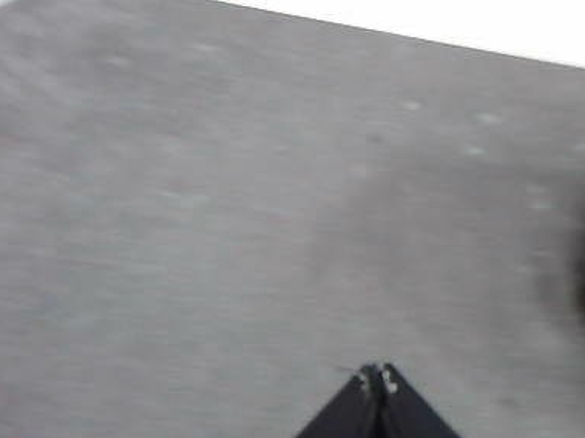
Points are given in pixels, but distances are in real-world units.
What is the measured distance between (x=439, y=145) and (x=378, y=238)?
5.95 inches

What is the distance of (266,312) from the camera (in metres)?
0.332

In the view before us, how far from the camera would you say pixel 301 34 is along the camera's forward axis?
715 millimetres

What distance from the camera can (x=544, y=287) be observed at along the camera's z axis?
1.225 feet

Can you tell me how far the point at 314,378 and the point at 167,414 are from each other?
6.1cm

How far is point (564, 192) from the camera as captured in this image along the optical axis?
477mm

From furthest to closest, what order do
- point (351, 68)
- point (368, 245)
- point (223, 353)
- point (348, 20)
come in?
point (348, 20) → point (351, 68) → point (368, 245) → point (223, 353)

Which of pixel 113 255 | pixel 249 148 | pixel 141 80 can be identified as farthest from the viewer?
pixel 141 80

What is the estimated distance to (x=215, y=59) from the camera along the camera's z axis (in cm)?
61.8

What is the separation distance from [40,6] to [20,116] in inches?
9.71

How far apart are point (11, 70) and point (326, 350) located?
359mm

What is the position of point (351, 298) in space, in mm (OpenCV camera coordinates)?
(29, 40, 348)

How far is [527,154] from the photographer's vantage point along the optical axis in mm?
523

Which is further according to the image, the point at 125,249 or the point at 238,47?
the point at 238,47

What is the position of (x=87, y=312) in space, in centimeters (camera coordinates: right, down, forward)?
(-8.9, 4.1, 32.1)

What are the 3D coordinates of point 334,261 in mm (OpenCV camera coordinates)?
(22, 23, 374)

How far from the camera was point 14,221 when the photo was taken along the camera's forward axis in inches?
14.79

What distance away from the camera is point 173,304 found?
331 mm

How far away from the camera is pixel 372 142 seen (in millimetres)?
509

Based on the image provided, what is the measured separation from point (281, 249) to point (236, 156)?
4.22 inches

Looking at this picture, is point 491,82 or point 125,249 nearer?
point 125,249

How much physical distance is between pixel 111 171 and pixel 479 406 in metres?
0.255

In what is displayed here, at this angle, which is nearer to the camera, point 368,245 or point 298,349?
point 298,349
